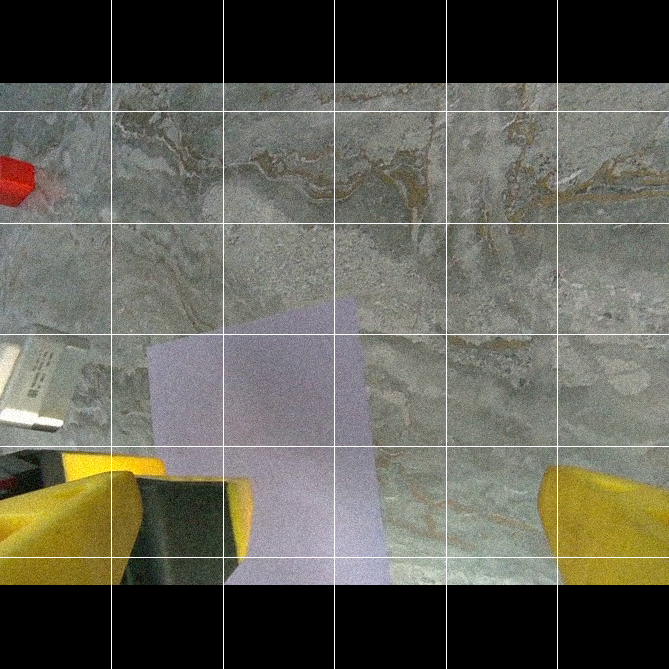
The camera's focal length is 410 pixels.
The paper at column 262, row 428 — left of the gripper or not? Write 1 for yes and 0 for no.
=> 1
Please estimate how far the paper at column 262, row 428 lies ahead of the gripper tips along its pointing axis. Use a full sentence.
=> The paper at column 262, row 428 lies ahead of the gripper tips, along the gripper axis, by 13.0cm.
